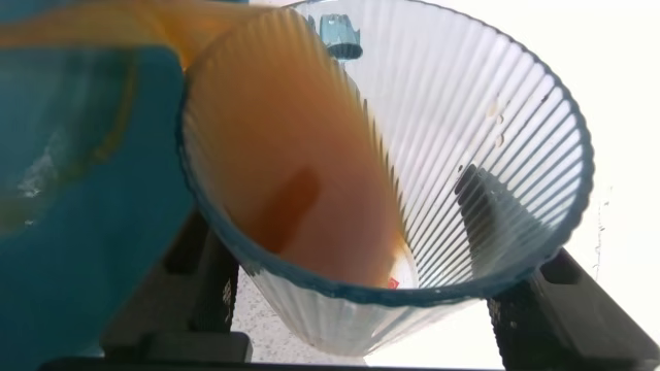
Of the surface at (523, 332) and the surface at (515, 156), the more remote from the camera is the surface at (515, 156).
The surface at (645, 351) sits 6.4 centimetres from the camera.
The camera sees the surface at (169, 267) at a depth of 7.9 centimetres.
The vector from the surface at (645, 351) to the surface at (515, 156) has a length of 5.9 centimetres.
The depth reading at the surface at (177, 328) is 6.6 centimetres.
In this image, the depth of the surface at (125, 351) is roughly 6.2 centimetres.
